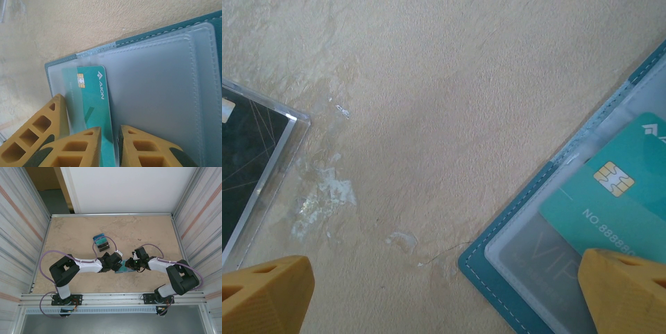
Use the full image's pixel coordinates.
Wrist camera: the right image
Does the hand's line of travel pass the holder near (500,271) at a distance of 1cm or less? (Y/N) N
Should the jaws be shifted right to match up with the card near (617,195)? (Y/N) Y
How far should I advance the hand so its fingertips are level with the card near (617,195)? roughly 1cm
